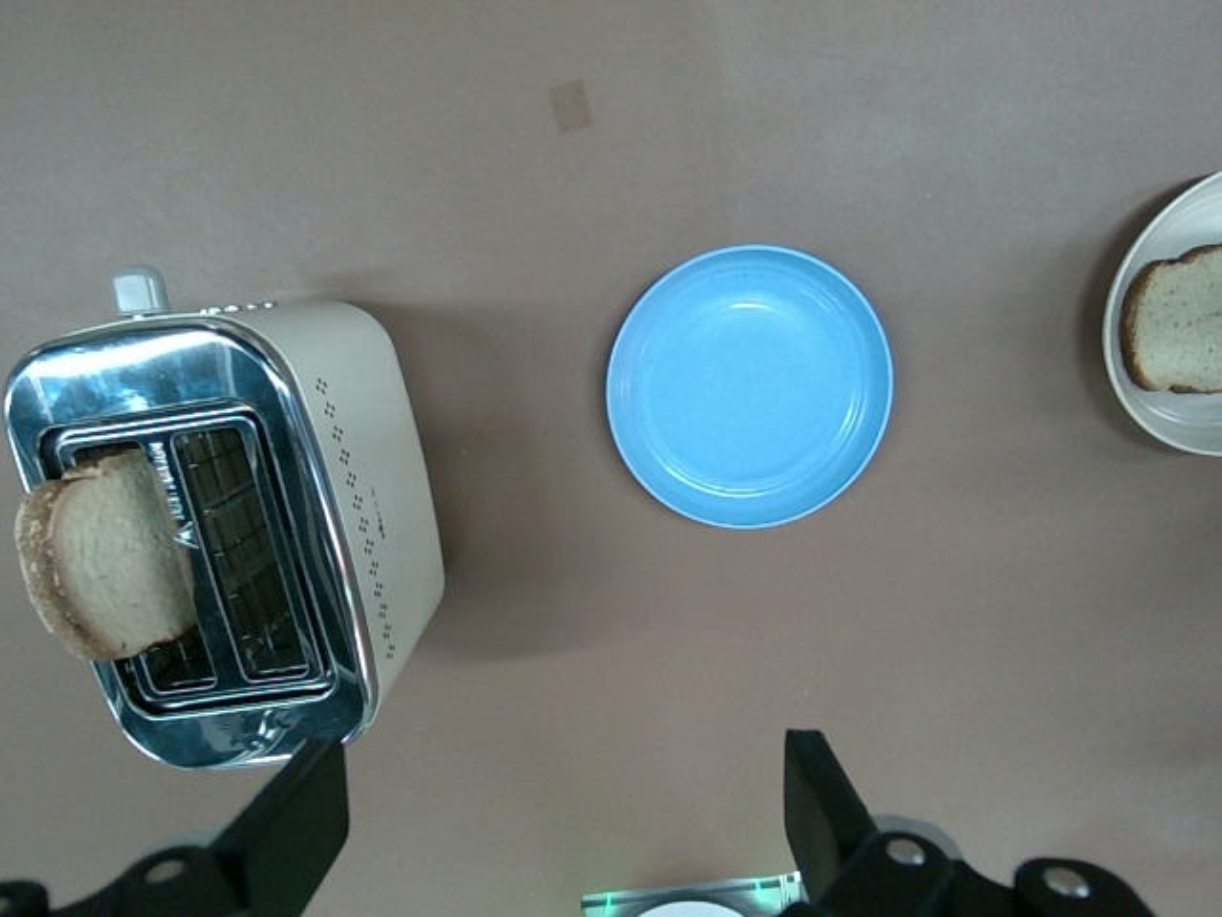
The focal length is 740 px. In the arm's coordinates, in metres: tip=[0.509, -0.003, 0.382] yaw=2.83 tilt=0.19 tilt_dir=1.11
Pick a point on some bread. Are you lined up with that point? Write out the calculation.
Bread: pixel (104, 562)
Where the gripper would land: (616, 408)
Gap right in the image ≈ -0.247 m
Gap up in the image ≈ -0.034 m
Image right, in the arm's axes = (cos(yaw), sin(yaw)) = (cos(2.83), sin(2.83)) = (-0.952, 0.307)
Image up, in the arm's axes = (-sin(yaw), cos(yaw)) = (-0.307, -0.952)
Move = gap right × image right + gap up × image up = -0.247 × (-0.952, 0.307) + (-0.034) × (-0.307, -0.952) = (0.246, -0.043) m
New position = tip + move = (0.509, -0.003) + (0.246, -0.043) = (0.755, -0.046) m
Length of the move = √(0.246² + (-0.043)²) = 0.250 m
Lined up (within 0.02 m)? 0.250 ≥ 0.02, so no
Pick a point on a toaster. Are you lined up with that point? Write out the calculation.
Toaster: pixel (264, 409)
Where the gripper would land: (616, 408)
Gap right in the image ≈ -0.168 m
Gap up in the image ≈ 0.035 m
Image right, in the arm's axes = (cos(yaw), sin(yaw)) = (cos(2.83), sin(2.83)) = (-0.952, 0.307)
Image up, in the arm's axes = (-sin(yaw), cos(yaw)) = (-0.307, -0.952)
Move = gap right × image right + gap up × image up = -0.168 × (-0.952, 0.307) + 0.035 × (-0.307, -0.952) = (0.149, -0.085) m
New position = tip + move = (0.509, -0.003) + (0.149, -0.085) = (0.658, -0.088) m
Length of the move = √(0.149² + (-0.085)²) = 0.172 m
Lined up (within 0.02 m)? 0.172 ≥ 0.02, so no
